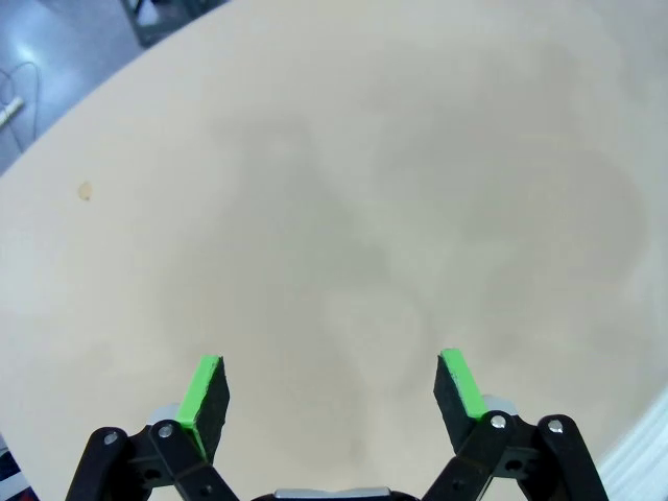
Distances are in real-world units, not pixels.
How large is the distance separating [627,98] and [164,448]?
0.493 metres

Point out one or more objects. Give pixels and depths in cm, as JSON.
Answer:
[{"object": "tan table", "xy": [344, 188], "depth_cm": 29.3}]

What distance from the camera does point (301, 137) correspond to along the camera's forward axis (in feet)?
0.974

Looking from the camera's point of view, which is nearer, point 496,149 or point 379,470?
point 379,470

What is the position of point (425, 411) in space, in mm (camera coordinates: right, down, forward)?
(72, 122, 276)

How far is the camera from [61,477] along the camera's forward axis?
26.1 centimetres

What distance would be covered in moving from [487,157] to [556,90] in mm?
121

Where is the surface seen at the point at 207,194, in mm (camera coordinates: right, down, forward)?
(-102, -50, 292)

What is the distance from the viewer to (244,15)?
0.312 m

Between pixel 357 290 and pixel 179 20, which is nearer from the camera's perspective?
pixel 357 290

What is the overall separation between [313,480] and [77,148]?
14.51 inches

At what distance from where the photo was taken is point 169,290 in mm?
284

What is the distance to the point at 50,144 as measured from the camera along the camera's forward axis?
0.981 ft

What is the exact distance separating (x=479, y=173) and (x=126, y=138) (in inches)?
12.28

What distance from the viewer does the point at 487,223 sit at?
0.290m

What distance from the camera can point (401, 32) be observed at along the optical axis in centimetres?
30.8

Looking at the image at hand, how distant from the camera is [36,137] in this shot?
3.962ft

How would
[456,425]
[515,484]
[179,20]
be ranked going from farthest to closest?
[179,20], [515,484], [456,425]
